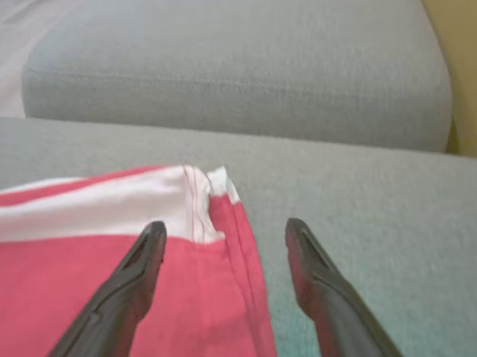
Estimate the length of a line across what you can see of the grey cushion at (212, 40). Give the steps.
True size ≈ 48.9 cm
Edge pixels: (55, 27), (442, 59)
Size in pixels = √((442 - 55)² + (59 - 27)²) = 388 px
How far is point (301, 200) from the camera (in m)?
0.17
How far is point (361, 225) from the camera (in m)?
0.16
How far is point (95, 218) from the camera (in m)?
0.15
